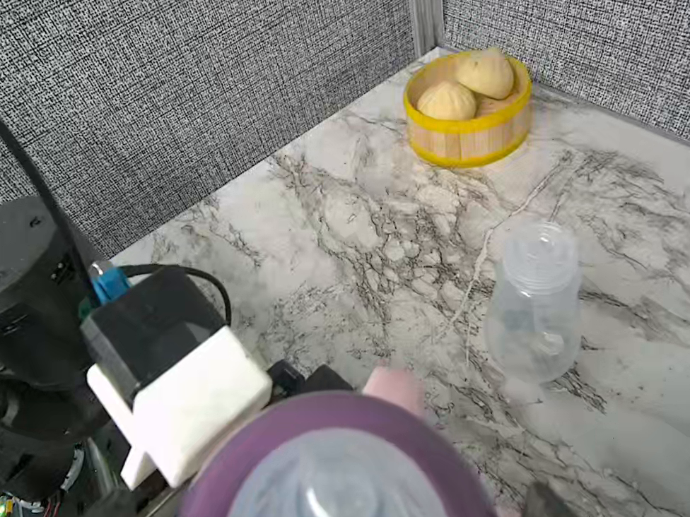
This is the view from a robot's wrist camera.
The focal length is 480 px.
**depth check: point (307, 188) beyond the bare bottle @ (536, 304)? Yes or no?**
Yes

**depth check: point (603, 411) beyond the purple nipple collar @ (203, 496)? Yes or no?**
Yes

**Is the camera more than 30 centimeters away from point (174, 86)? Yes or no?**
Yes

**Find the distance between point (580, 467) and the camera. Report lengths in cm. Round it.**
About 39 centimeters

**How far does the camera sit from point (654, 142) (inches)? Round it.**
About 23 inches

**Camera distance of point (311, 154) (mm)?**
About 734 millimeters

